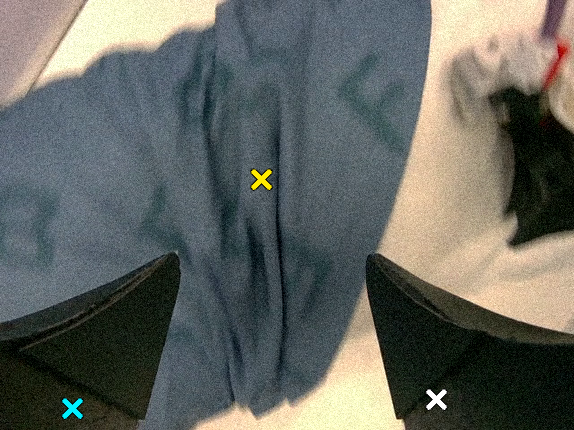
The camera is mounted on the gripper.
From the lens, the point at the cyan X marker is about 3 inches away.
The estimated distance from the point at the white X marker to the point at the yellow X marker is 6 inches.
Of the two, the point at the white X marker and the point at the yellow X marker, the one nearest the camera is the point at the white X marker.
